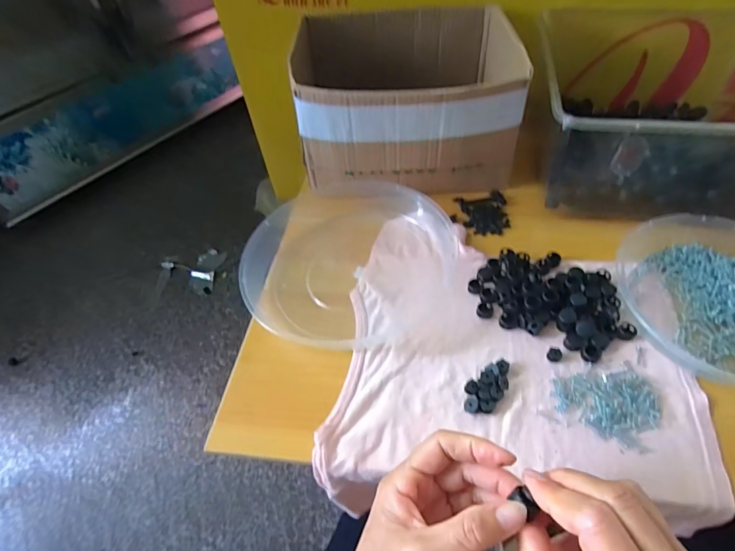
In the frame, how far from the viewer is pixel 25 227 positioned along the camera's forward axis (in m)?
1.33

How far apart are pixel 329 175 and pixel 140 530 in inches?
30.81

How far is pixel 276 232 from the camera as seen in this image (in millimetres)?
518

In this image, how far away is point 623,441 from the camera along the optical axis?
0.34 m

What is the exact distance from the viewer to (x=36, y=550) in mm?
791

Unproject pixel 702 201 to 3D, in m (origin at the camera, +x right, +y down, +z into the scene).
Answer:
(0.378, -0.083, 0.452)

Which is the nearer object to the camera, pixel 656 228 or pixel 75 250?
pixel 656 228

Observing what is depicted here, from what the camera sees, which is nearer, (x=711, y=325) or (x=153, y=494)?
(x=711, y=325)

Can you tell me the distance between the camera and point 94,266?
128.2cm

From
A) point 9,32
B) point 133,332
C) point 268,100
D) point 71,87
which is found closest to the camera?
point 268,100

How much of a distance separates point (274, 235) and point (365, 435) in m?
0.27

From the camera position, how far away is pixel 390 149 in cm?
49.6

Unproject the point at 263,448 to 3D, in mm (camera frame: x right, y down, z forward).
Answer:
(-100, 169, 399)

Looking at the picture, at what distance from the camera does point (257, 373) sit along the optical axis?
1.408 feet

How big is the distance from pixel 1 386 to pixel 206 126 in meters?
0.96

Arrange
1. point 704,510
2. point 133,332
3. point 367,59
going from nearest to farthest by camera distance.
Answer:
point 704,510, point 367,59, point 133,332

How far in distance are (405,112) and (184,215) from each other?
3.479 ft

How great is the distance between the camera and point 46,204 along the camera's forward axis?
4.367 feet

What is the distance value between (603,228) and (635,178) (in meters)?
0.07

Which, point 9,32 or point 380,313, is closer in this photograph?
point 380,313

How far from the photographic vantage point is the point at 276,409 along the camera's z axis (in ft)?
1.40

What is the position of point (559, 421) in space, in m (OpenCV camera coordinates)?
(0.170, 0.129, 0.351)

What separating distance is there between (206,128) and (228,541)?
1.25 m
